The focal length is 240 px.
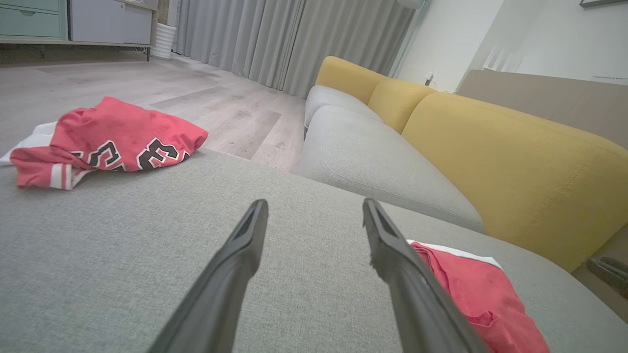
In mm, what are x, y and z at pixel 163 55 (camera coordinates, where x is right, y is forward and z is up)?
(-1733, 2672, 1508)

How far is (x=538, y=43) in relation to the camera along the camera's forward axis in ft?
4.76

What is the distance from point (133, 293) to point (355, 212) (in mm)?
302

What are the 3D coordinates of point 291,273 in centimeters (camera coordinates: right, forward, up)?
(-2.3, 24.1, -8.7)

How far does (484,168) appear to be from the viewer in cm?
86.0

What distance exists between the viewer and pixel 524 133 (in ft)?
2.50

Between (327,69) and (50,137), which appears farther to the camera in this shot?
(327,69)

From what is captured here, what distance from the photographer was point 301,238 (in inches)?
11.42

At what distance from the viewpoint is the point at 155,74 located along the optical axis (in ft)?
6.83

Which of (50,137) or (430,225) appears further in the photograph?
(430,225)

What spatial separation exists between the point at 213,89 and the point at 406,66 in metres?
2.21

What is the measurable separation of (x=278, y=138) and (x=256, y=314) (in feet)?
5.23

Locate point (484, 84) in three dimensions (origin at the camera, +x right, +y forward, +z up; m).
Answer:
(1.072, 1.474, 0.650)

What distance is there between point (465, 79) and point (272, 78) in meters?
2.61

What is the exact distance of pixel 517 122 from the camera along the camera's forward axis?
32.13 inches

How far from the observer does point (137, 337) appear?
0.521ft

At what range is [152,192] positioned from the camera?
280 millimetres

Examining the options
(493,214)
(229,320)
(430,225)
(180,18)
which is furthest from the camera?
(180,18)

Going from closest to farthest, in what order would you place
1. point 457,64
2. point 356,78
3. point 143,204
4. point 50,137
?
point 143,204, point 50,137, point 457,64, point 356,78

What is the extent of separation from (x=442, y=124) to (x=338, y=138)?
673mm

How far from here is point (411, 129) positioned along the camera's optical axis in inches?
60.30

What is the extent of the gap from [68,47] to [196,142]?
8.701 ft
